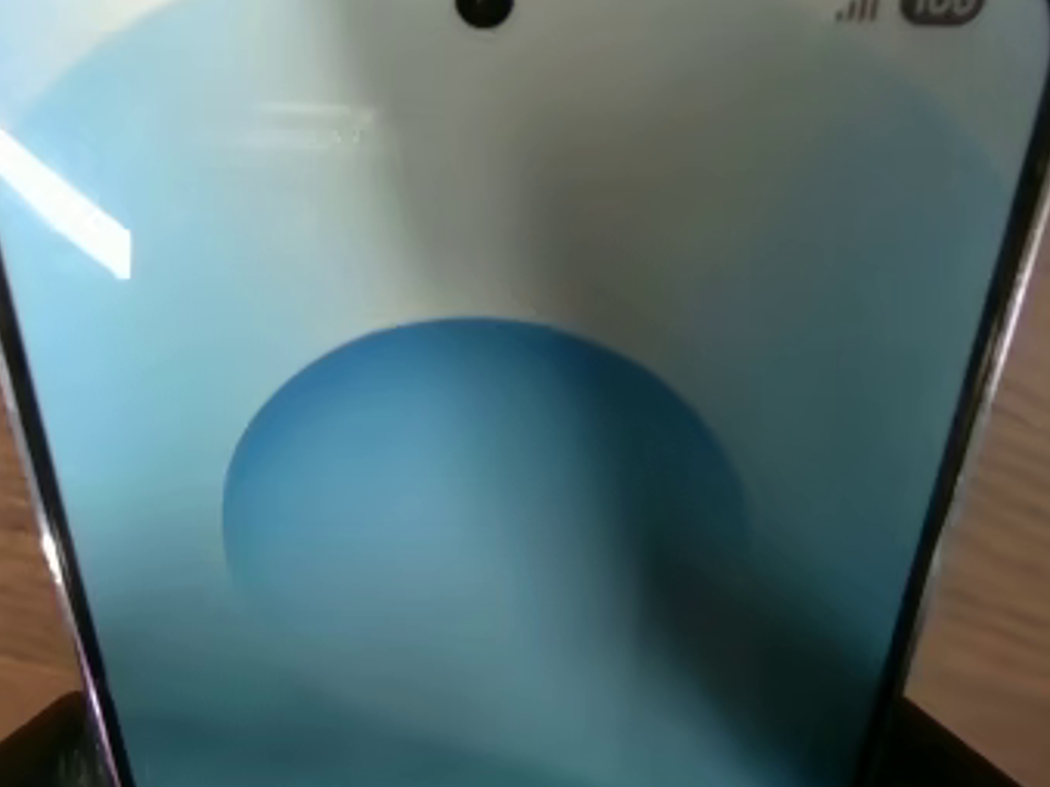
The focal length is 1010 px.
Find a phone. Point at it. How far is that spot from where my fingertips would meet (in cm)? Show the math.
Where the fingertips would meet: pixel (487, 749), depth ≈ 9.5 cm
Phone: pixel (506, 193), depth ≈ 6.8 cm
Forward = object depth − fingertip depth = 6.8 − 9.5 = -2.7 cm
Right of the fingertips ≈ 0.2 cm
Down from the fingertips ≈ -4.7 cm
Straight-line distance = √(forward² + right² + down²) = √((-2.7)² + 0.2² + (-4.7)²) = 5.4 cm
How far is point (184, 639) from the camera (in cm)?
8.3
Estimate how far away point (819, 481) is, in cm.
7.7
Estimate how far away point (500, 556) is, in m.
0.080
